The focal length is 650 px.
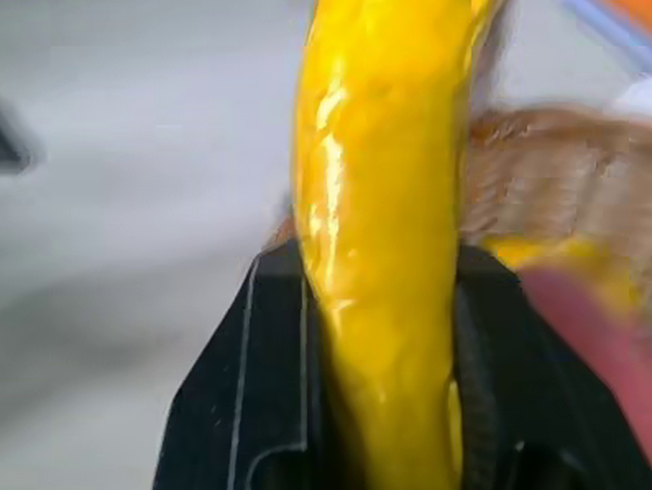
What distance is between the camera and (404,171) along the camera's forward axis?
0.234 feet

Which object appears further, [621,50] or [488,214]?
[621,50]

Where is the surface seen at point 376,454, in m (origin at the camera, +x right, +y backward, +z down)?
(0.005, -0.068, 0.022)

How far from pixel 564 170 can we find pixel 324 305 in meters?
0.202

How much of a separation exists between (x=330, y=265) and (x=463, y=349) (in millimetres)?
17

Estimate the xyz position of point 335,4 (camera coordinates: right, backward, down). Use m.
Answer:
(0.001, -0.077, -0.029)

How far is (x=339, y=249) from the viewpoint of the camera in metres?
0.071

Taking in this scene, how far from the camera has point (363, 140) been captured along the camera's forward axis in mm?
71

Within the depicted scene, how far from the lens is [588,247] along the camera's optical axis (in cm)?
25.2

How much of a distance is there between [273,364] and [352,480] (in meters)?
0.018

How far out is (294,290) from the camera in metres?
0.072

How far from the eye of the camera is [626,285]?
248 millimetres

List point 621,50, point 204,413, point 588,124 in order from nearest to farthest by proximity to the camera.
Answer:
point 204,413 → point 588,124 → point 621,50

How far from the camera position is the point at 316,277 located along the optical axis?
0.234 feet

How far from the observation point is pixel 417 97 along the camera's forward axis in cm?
7.2

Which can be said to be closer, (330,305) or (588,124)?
(330,305)

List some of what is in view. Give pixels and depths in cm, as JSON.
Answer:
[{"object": "banana", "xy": [393, 165], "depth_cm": 7.1}]
